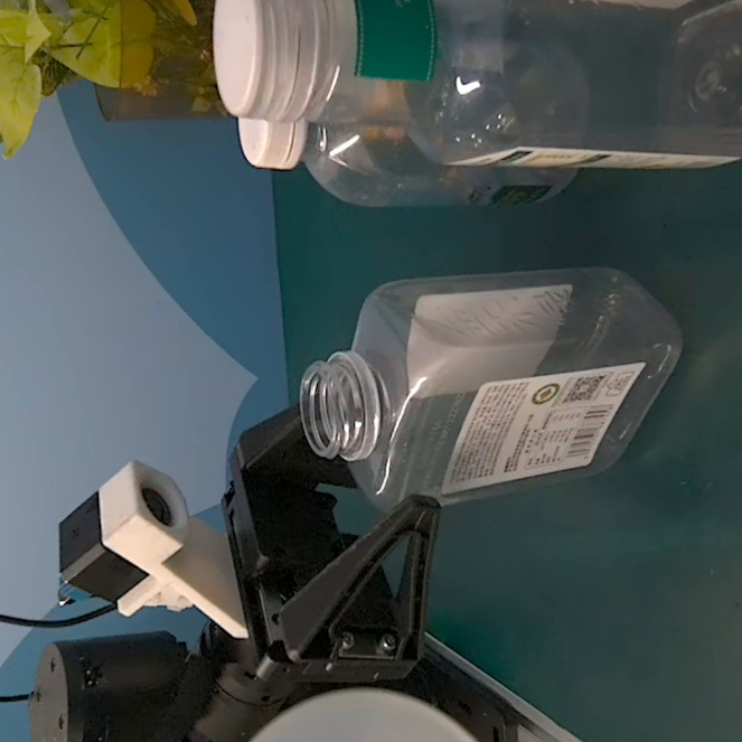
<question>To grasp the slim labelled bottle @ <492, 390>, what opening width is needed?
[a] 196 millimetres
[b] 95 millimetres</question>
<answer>b</answer>
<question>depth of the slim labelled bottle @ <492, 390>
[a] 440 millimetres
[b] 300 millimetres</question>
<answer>b</answer>
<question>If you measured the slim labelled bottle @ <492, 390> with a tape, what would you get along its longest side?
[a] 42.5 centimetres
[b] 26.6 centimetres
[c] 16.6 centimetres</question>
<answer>c</answer>
